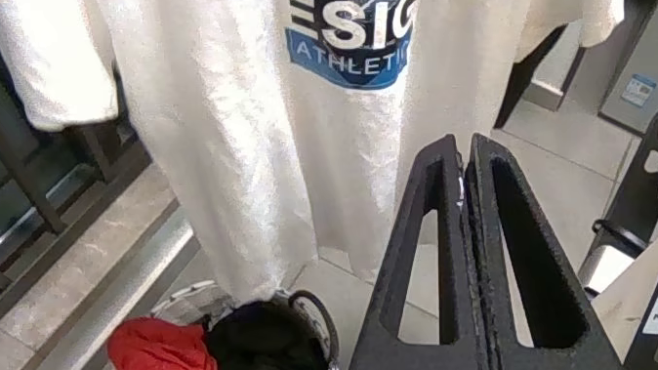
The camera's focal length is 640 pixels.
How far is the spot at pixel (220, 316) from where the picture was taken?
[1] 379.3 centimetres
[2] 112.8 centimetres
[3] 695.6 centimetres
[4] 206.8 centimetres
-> [2]
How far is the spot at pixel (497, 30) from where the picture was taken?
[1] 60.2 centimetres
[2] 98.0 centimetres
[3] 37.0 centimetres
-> [1]
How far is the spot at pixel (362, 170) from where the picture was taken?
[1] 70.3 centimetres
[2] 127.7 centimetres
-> [1]
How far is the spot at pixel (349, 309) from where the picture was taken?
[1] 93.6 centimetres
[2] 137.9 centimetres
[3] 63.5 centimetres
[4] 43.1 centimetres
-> [2]
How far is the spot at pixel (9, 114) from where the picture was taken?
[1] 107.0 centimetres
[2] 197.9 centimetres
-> [1]
